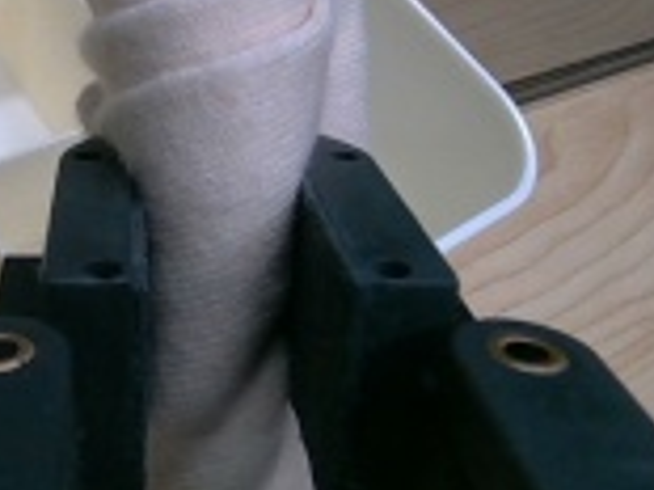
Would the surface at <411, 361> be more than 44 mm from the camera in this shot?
Yes
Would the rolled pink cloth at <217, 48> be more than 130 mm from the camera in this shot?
No
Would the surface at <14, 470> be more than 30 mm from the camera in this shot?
Yes
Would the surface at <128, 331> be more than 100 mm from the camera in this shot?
No
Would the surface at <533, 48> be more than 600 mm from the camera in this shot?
No
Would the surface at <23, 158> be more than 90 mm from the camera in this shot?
Yes
